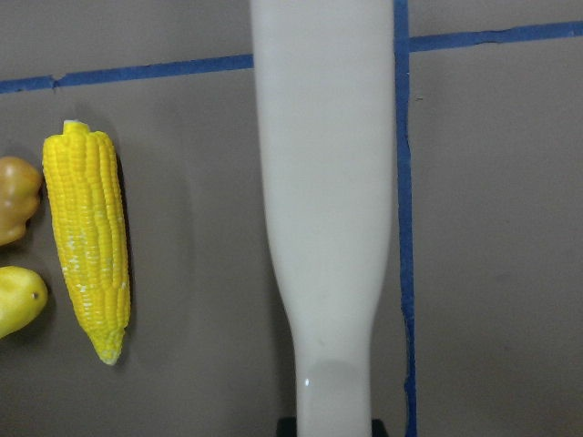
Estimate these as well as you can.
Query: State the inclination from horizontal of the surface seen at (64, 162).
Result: Around 10°
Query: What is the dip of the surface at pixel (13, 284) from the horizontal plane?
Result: Around 50°
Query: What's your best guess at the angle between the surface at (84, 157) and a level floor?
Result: Around 37°
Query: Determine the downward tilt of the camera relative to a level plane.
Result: Around 79°
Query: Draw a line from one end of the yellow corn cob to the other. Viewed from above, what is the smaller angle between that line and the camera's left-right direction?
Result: Around 87°
